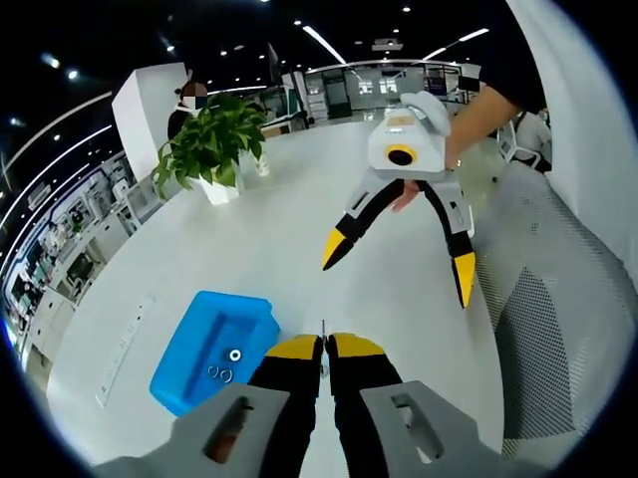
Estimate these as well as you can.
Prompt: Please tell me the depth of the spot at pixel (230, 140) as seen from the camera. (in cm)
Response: 48.4 centimetres

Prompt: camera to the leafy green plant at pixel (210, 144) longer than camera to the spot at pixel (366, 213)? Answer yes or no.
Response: yes

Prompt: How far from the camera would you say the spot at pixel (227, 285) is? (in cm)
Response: 32.4 centimetres

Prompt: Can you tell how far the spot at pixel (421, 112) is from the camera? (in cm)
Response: 14.9 centimetres

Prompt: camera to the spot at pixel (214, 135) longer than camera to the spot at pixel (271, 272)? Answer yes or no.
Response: yes

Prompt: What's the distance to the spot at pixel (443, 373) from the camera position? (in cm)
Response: 15.7 centimetres

